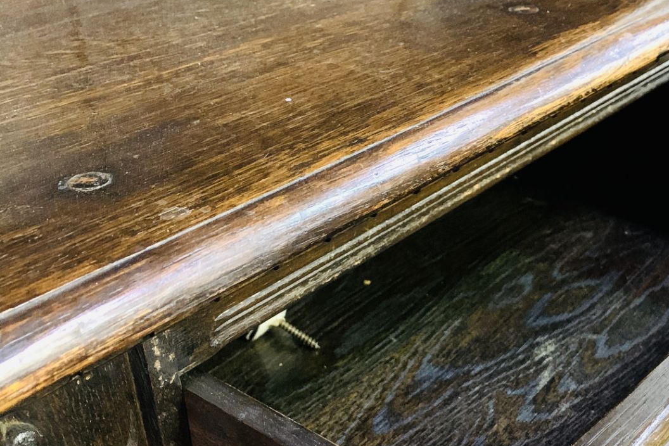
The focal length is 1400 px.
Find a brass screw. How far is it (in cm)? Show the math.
Location: (285, 328)
Opposite edges: (254, 327), (319, 345)
Apparent size = sqrt((319 - 254)**2 + (345 - 327)**2) = 67 px
Actual size ~ 3.4 cm
Depth = focal length * actual size / apparent size = 1400 * 3.4 / 67 = 71.0 cm
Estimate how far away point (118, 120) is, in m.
0.510
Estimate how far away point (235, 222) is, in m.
0.463
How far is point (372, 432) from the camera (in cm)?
65.7
